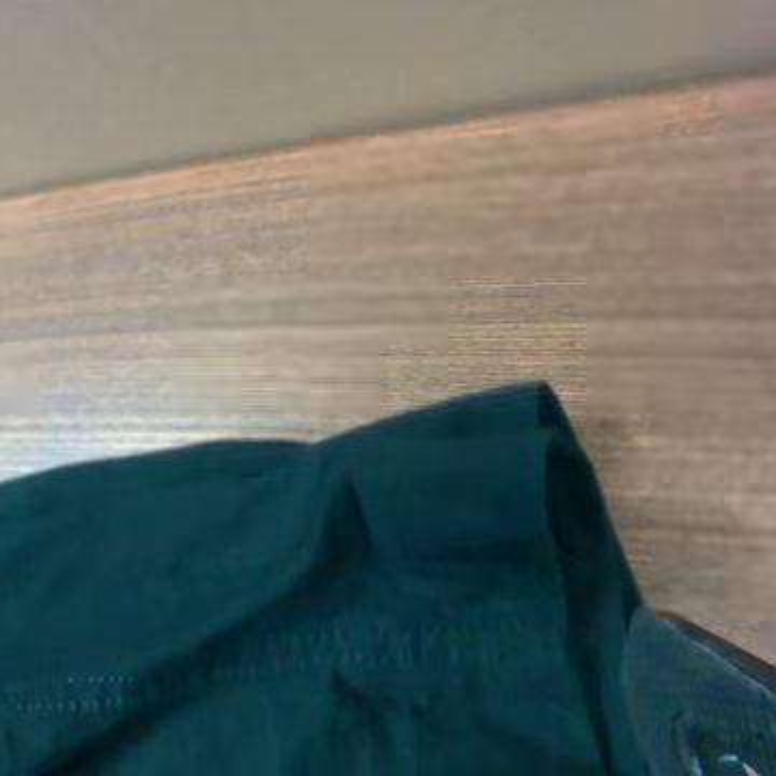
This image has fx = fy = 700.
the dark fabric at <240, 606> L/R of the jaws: left
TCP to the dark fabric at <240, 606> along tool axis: 9.1 centimetres
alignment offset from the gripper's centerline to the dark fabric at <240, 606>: left by 1.9 centimetres; down by 7.6 centimetres
